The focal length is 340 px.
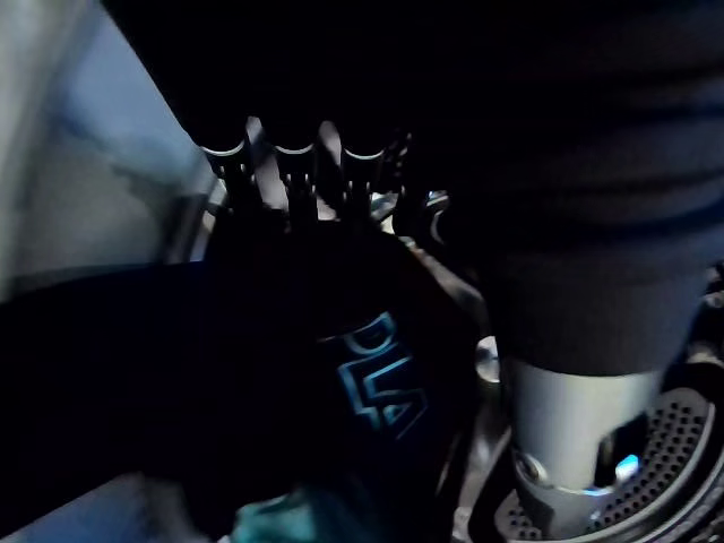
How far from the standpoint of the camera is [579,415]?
0.060m

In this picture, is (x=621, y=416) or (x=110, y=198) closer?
(x=621, y=416)

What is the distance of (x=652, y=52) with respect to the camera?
1.94 inches

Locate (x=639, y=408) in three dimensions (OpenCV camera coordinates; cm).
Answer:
(4.9, 2.3, 6.2)

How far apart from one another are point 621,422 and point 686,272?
28 mm

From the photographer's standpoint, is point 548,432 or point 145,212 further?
point 145,212

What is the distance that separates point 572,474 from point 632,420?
0.020 meters

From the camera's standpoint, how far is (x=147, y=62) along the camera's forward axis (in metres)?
0.073

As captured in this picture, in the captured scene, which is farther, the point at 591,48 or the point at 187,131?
the point at 187,131

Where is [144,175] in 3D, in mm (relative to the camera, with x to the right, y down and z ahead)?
(-67, -31, 101)

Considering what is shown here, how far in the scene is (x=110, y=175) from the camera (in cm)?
8.7

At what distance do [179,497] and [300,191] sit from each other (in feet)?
0.384

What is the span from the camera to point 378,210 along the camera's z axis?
0.144 m

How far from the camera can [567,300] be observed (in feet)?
0.165

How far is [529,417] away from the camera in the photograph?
61 mm

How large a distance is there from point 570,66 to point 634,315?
0.040m

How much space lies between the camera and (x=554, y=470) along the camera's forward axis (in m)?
0.073

